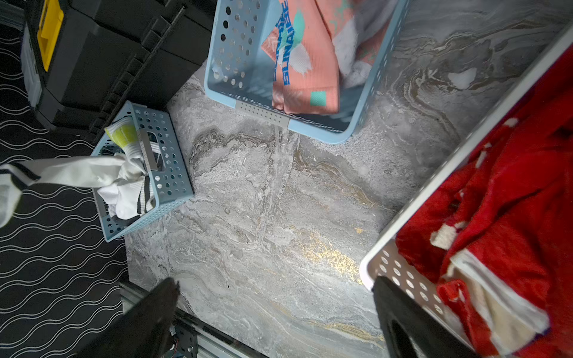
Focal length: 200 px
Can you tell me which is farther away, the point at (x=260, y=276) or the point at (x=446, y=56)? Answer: point at (x=260, y=276)
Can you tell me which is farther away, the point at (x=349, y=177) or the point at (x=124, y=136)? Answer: point at (x=124, y=136)
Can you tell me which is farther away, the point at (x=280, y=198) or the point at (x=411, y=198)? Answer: point at (x=280, y=198)
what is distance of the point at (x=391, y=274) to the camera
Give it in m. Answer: 0.201
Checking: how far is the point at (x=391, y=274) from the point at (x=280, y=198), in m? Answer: 0.175
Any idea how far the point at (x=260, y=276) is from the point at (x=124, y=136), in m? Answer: 0.372
